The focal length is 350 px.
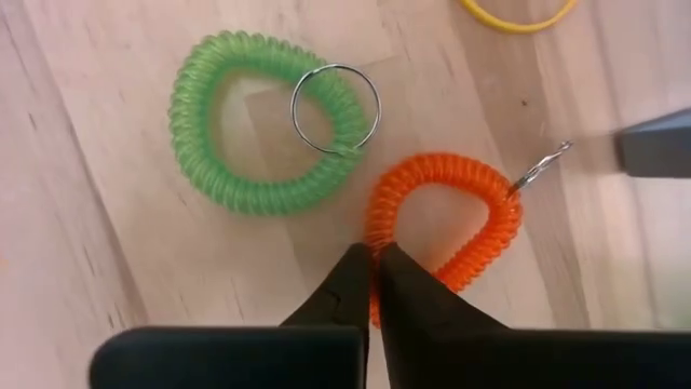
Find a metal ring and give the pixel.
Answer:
(336, 108)

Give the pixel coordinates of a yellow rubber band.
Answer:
[516, 13]

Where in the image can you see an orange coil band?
(445,229)

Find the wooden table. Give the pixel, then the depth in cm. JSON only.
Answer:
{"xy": [87, 216], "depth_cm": 8.9}

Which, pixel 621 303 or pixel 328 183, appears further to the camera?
pixel 621 303

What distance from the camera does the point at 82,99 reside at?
8.6 centimetres

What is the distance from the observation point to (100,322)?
0.093 meters

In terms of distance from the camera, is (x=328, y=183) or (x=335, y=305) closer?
(x=335, y=305)

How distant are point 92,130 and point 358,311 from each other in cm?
7.9

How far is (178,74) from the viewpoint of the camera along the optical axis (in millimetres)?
88

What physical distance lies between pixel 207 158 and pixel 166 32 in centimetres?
3.2

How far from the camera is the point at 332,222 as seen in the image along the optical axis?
0.098 metres

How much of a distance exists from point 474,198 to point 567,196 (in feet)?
0.098

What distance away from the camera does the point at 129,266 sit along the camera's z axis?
92 mm

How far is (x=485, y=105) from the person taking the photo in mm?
100

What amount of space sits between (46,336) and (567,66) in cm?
16.2

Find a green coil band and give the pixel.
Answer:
(265, 123)

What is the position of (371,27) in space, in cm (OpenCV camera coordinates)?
(0.8, -4.5, 9.3)

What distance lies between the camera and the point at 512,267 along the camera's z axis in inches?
4.24

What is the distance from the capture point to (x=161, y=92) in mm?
88

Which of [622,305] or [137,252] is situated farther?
[622,305]

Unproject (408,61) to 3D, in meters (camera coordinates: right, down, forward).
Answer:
(0.018, -0.037, 0.095)
